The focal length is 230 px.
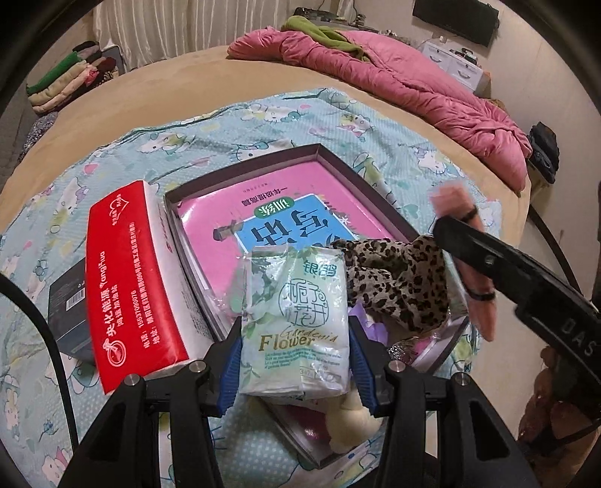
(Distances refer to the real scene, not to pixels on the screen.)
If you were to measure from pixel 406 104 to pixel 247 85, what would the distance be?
0.47 metres

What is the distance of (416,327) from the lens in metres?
0.14

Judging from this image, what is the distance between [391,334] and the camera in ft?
0.49

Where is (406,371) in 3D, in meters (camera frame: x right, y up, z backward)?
(0.039, -0.039, -0.070)

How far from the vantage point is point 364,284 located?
152 millimetres

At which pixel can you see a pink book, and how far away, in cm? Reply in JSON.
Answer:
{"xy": [293, 214], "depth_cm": 26.2}

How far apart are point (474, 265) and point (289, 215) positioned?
0.672 ft

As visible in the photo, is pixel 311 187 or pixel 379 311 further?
pixel 311 187

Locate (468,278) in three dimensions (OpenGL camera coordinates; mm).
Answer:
(91, -9, -99)

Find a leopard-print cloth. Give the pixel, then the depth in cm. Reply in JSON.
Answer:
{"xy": [398, 278], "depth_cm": 14.2}

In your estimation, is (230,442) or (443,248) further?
(230,442)

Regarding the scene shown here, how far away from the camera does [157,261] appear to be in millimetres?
134

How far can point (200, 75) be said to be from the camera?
1.845 feet

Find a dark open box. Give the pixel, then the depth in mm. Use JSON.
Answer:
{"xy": [357, 179], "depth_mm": 278}

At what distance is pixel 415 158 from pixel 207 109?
0.45m

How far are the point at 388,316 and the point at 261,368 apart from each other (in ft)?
0.32

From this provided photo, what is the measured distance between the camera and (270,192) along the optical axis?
0.28 metres

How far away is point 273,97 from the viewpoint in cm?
44.9

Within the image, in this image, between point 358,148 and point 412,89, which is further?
point 412,89

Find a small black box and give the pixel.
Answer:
(70, 319)

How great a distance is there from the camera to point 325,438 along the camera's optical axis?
146 millimetres
